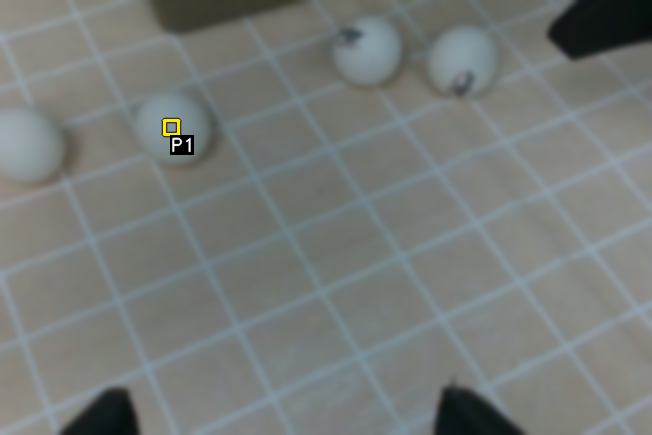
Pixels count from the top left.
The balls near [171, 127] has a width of 4.0cm.
